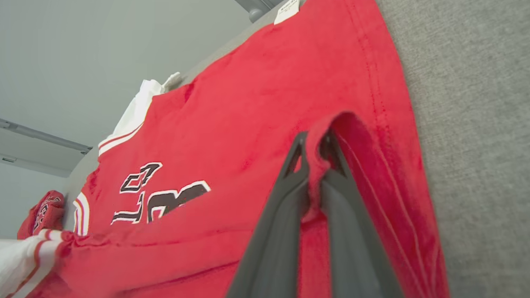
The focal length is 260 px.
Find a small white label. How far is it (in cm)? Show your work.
Location: (289, 9)
Opposite edges: (274, 23), (299, 0)
Apparent size = √((299 - 274)² + (23 - 0)²) = 34 px
Physical size ≈ 2.9 cm
Depth = focal length · physical size / apparent size = 260 · 2.9 / 34 = 22.2 cm
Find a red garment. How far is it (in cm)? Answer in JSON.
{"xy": [310, 78], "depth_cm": 16.6}
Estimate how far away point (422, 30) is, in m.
0.137
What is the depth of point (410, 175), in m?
0.104
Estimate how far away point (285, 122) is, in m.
0.160
